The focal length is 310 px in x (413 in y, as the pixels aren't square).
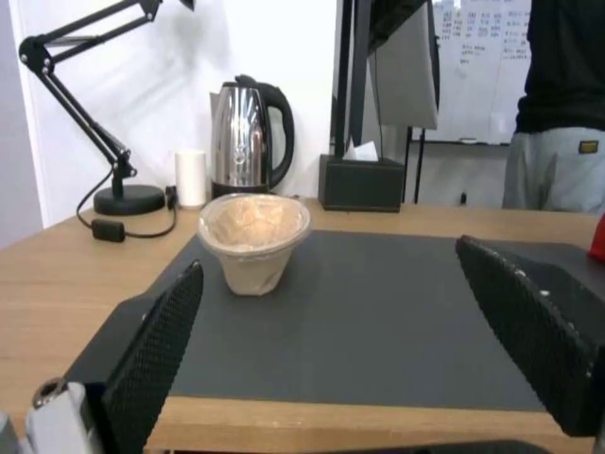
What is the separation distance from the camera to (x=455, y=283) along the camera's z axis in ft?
1.450

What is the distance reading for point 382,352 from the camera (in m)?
0.288

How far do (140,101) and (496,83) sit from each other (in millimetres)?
2703

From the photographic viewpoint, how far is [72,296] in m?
0.353

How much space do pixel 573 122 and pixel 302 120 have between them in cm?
92.0

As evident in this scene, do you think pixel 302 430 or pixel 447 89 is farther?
pixel 447 89

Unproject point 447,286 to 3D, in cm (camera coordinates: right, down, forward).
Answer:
(20.6, 6.0, 43.1)

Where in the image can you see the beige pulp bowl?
(254, 243)

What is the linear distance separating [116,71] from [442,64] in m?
2.439

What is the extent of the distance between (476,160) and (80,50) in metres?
2.952

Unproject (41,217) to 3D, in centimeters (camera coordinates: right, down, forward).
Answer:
(-77.4, -2.8, 91.2)

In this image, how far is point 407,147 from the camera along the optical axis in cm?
254.2

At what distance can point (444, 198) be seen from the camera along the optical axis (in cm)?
284.4

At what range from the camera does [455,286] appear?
1.423 ft

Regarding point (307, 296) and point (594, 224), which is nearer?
point (307, 296)

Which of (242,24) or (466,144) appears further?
(466,144)

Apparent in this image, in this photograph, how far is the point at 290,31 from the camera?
791mm

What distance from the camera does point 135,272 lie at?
41.7cm
